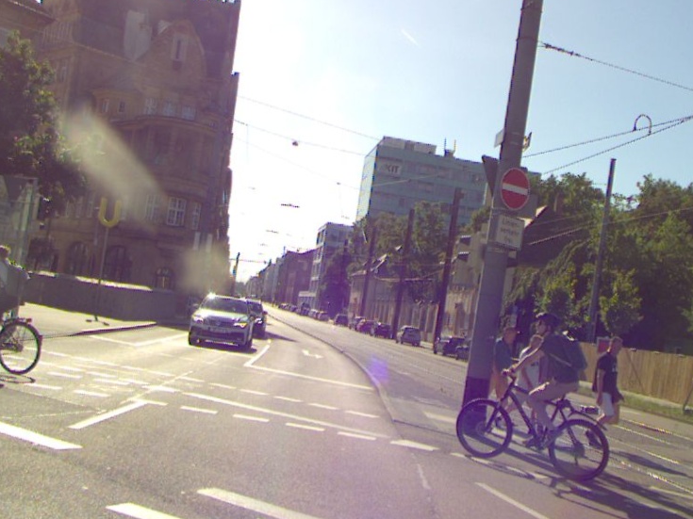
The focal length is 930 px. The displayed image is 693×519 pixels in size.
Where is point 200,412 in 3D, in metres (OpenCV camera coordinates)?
(-1.90, 1.90, 11.94)

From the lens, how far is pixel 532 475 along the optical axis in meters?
10.8

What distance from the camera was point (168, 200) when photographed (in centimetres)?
6187

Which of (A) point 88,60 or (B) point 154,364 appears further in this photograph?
(A) point 88,60

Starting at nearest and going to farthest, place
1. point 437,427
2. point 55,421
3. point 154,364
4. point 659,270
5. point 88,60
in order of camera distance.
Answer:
point 55,421, point 437,427, point 154,364, point 659,270, point 88,60

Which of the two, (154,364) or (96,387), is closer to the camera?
(96,387)

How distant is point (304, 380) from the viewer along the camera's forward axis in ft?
68.5

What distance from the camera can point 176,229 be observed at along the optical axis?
6187 centimetres

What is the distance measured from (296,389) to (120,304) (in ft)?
66.5

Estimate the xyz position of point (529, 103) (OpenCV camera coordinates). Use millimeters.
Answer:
(2720, -2253, 14078)

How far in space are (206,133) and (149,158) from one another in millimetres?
4132

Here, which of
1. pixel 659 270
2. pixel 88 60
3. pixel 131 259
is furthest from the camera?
pixel 88 60

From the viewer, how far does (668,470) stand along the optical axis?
14382 millimetres

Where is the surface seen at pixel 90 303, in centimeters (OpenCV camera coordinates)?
(-1019, 171, 3653)

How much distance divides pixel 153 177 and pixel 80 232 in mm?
9334

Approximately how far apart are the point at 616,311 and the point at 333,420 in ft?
92.1

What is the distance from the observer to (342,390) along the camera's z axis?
1925 centimetres

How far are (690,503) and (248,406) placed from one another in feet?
19.4

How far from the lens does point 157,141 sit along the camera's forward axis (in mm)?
68286

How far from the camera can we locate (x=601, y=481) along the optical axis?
1072 centimetres

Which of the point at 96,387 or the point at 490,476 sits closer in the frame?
the point at 490,476

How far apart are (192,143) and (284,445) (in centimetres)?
6094

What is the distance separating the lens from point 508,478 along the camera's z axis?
10124 mm
